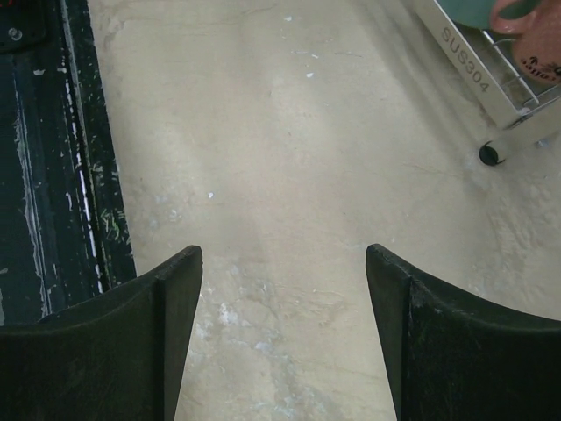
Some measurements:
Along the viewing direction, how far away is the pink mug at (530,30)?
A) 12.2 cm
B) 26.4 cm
B
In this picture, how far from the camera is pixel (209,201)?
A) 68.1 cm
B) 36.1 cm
B
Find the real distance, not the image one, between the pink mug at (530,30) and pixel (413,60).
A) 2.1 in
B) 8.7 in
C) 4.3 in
C
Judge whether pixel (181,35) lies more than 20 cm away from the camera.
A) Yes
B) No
A
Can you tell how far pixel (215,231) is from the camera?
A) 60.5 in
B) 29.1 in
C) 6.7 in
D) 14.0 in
D
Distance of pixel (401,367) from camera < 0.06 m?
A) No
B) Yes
A
